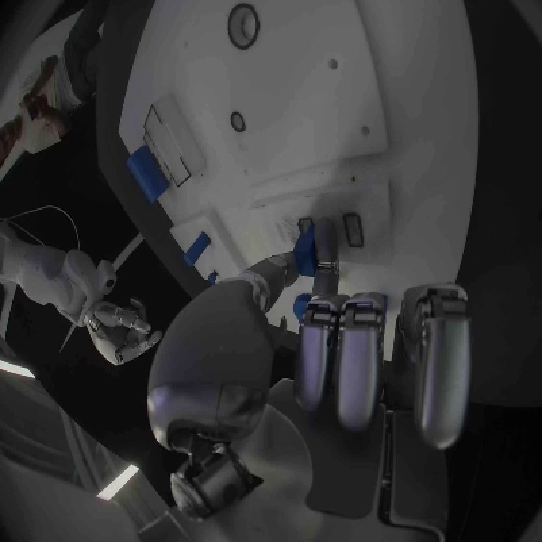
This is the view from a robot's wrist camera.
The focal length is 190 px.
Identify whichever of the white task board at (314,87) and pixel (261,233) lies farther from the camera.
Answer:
pixel (261,233)
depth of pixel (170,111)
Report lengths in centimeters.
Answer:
13.5
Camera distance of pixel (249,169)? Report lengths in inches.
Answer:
5.4
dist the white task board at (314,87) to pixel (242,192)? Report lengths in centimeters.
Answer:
10.6
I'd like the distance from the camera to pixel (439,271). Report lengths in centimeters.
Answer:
9.8
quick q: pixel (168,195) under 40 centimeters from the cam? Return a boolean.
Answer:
true
